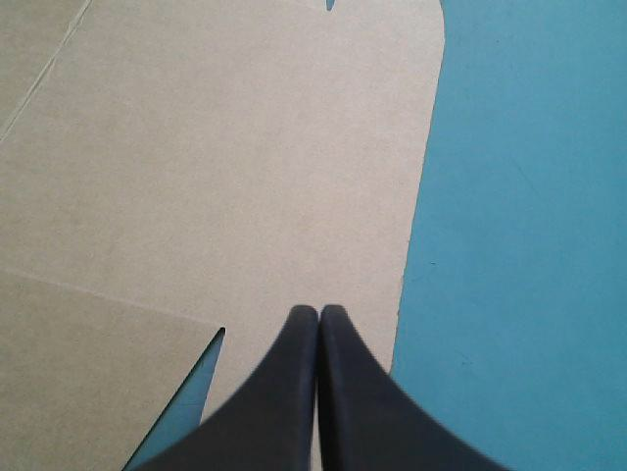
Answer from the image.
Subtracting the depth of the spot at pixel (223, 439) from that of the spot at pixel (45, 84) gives two hundred eighty millimetres.
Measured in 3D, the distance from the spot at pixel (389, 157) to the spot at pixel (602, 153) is one hundred sixty-nine millimetres.
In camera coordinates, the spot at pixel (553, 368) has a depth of three hundred one millimetres.
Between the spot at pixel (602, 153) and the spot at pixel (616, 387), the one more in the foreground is the spot at pixel (616, 387).
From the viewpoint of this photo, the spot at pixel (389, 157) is three hundred fifty-three millimetres away.
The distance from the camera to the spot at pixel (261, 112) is three hundred fifty-seven millimetres.
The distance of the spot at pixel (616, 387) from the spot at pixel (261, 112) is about two hundred ninety-five millimetres.
